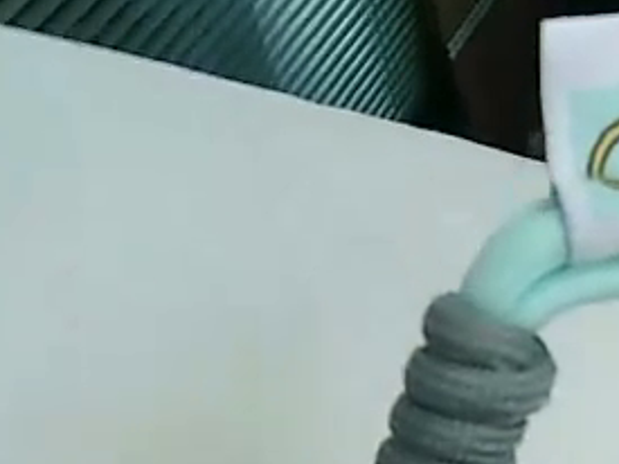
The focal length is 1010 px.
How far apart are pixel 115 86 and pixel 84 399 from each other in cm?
20.3

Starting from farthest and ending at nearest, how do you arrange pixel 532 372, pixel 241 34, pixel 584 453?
pixel 241 34 > pixel 584 453 > pixel 532 372

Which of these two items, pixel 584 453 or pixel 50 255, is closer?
pixel 584 453

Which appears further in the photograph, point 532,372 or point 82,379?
point 82,379

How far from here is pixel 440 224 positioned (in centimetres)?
48.0

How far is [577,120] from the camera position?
4.53 inches

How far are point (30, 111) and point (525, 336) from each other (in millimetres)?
515

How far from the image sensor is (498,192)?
482 mm

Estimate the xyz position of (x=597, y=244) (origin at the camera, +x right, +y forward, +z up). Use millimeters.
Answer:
(32, 111, -1)

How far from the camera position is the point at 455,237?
47.2 centimetres

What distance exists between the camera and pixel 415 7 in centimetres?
118.6

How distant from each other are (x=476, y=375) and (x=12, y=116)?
518 mm

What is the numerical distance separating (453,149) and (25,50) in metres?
0.271

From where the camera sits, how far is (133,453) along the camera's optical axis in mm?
440

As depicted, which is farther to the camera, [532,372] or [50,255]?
[50,255]

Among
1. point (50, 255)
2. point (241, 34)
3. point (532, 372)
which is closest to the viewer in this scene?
point (532, 372)

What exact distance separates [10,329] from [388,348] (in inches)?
7.11

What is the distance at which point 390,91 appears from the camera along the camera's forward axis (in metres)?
1.205

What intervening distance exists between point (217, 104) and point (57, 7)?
1.088 feet

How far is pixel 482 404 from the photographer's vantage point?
119mm

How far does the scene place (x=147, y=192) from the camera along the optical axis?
538mm

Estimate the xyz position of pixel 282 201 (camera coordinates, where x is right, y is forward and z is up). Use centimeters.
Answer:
(-1.3, 51.4, 1.5)

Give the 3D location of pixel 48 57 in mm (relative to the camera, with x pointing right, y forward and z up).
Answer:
(-146, 626, 98)
